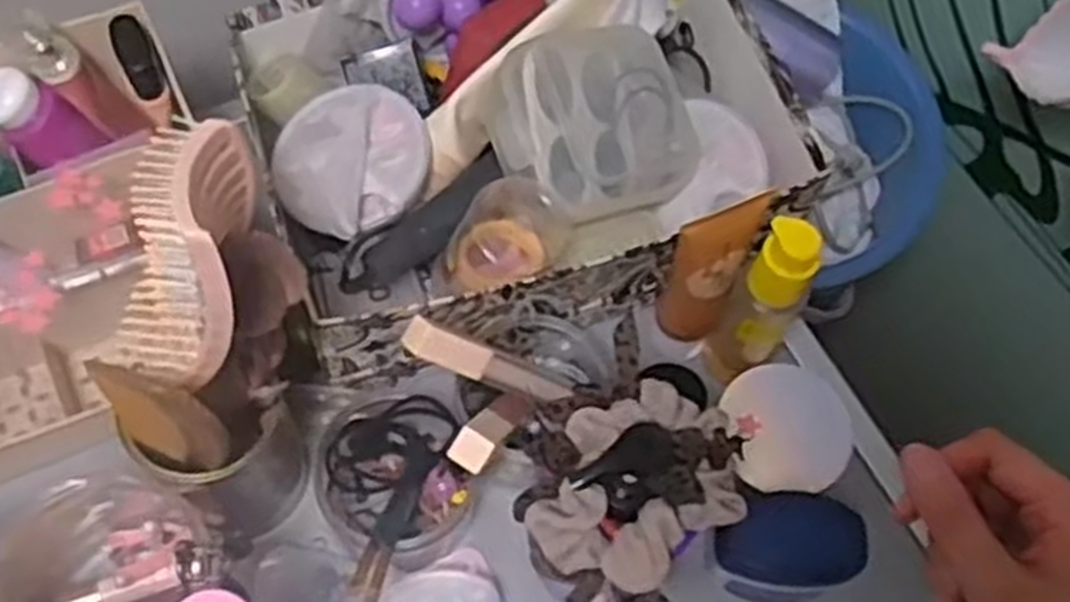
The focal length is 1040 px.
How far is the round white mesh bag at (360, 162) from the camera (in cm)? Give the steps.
Edges: (270, 164), (430, 164)
Real size ≈ 9.1 cm
Apparent size = 430 - 270 = 160 px
Distance from the camera = focal length * real size / apparent size = 1040 * 9.1 / 160 = 59.1 cm
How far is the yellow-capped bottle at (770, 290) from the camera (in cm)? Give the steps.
Edges: (811, 223), (720, 382)
Real size ≈ 9.8 cm
Apparent size = sqrt((811 - 720)^2 + (382 - 223)^2) = 183 px
Distance from the camera = focal length * real size / apparent size = 1040 * 9.8 / 183 = 55.7 cm
